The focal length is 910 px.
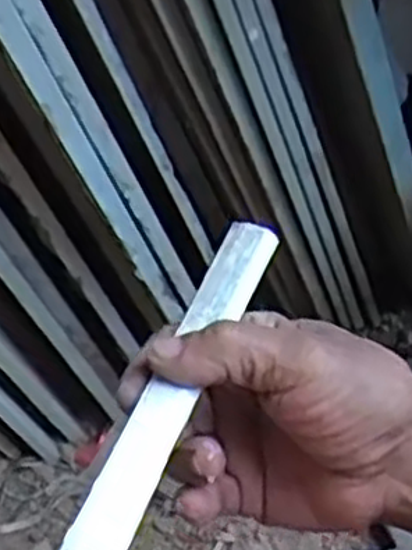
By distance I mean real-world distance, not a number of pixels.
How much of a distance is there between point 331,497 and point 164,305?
0.920ft

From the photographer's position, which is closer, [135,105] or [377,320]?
[135,105]

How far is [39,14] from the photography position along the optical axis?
0.464 meters

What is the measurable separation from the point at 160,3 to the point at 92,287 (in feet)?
0.662

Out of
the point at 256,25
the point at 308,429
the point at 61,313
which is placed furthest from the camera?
the point at 61,313

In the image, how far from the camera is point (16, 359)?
27.45 inches

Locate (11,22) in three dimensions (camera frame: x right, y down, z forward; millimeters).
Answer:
(-82, -106, 390)

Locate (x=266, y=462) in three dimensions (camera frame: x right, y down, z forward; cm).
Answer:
(2.7, 8.3, 39.4)

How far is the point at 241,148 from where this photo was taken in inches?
25.41

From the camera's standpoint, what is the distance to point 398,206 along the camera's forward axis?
737mm

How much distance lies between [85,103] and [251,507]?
0.811 feet

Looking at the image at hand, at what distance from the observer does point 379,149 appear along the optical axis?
2.220 feet

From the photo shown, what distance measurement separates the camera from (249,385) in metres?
0.355

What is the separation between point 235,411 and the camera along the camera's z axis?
0.395 m

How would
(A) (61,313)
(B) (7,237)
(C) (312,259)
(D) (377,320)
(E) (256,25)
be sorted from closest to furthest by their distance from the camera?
(E) (256,25), (B) (7,237), (A) (61,313), (C) (312,259), (D) (377,320)

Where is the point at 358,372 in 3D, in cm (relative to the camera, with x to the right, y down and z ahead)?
(6.0, 3.8, 35.3)

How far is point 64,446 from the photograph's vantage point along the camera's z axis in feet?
2.623

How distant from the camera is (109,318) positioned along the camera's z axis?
2.199 ft

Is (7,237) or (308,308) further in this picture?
(308,308)

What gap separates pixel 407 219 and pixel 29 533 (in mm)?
415

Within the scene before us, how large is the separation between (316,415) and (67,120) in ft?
0.681

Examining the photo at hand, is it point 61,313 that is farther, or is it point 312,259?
point 312,259
